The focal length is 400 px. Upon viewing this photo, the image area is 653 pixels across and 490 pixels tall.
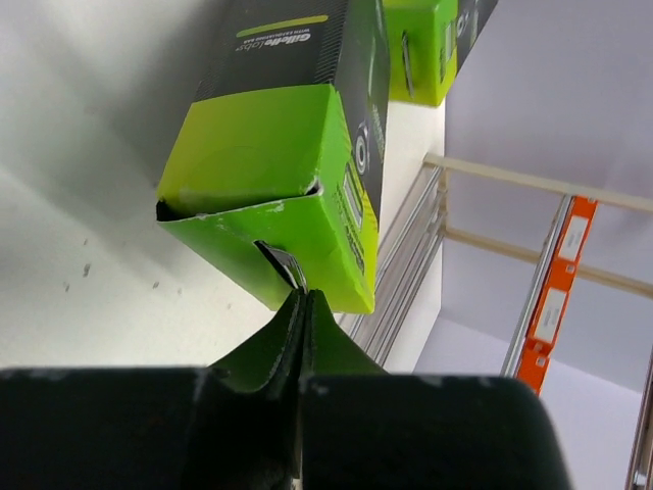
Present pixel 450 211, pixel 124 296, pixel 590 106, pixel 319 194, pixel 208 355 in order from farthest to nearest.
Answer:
pixel 450 211
pixel 590 106
pixel 208 355
pixel 124 296
pixel 319 194

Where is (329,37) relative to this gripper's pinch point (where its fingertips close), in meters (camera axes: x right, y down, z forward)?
(0.007, -0.099, 0.004)

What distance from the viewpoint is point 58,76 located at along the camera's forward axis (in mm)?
153

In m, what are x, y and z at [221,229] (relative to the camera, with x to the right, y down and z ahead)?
(-0.034, -0.007, 0.132)

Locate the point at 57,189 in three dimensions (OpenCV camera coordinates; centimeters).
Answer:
(-11.1, -2.5, 16.5)

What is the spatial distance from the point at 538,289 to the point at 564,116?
0.243 m

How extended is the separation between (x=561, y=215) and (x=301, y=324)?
0.470 metres

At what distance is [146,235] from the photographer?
210 mm

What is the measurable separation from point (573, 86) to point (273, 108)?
19.38 inches

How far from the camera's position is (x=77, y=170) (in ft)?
0.557

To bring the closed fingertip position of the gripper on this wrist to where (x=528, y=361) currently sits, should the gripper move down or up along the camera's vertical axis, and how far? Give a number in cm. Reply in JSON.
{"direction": "down", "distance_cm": 9.5}

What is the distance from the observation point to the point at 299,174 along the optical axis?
11.9cm

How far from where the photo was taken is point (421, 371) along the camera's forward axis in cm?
107.5

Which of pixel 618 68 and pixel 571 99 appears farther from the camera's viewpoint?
pixel 571 99

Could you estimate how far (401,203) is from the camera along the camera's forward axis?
21.50 inches

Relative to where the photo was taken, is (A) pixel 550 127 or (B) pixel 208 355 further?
(A) pixel 550 127

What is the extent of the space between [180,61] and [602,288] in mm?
797

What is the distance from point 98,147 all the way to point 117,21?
0.053 m

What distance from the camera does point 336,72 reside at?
14.2cm

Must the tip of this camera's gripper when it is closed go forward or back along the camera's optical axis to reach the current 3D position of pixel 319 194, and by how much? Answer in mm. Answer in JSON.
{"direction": "back", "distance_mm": 31}

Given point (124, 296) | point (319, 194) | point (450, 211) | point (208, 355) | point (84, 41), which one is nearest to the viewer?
point (319, 194)

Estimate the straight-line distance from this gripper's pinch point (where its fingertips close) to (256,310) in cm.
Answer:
18.2

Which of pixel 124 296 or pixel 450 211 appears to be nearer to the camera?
pixel 124 296

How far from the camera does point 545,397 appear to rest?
0.974 metres

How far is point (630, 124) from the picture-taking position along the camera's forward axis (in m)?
0.480

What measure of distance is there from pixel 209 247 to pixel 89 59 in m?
0.096

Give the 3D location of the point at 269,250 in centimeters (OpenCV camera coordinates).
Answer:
(-1.9, 0.0, 13.9)
